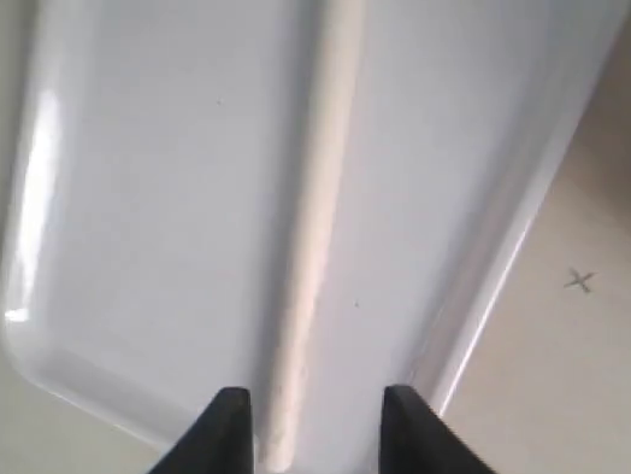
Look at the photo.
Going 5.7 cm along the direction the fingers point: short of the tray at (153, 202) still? Yes.
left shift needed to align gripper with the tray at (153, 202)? Yes.
